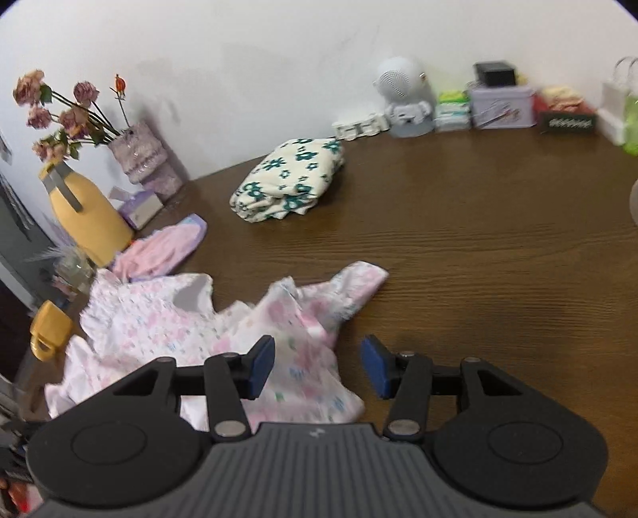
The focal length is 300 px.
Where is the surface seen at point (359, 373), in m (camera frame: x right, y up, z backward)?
(0.030, -0.077, -0.210)

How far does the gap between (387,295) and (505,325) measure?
102 millimetres

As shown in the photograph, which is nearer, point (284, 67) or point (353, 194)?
point (353, 194)

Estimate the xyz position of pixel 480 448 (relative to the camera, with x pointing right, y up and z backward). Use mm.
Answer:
(32, -35, -45)

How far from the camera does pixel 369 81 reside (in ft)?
1.478

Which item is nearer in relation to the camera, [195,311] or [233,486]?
[233,486]

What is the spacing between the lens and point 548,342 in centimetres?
15.9

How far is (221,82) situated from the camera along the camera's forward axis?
531 millimetres

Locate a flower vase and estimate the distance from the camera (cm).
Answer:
(140, 155), 64.0 cm

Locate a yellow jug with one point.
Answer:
(88, 215)

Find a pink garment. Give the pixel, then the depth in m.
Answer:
[164,251], 0.477 m

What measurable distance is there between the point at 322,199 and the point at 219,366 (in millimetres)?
338

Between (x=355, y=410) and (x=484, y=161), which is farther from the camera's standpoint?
(x=484, y=161)

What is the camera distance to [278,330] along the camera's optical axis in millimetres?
167

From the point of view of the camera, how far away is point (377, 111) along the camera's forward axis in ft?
1.607

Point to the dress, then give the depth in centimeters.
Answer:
[168, 323], 32.5 centimeters

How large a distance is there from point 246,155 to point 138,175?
307 mm

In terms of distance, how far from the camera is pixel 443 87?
40.7 centimetres

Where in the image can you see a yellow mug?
(50, 331)

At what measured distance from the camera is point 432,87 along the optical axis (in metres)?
0.414

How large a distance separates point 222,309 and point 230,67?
50.4 centimetres

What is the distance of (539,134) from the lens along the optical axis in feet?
1.015
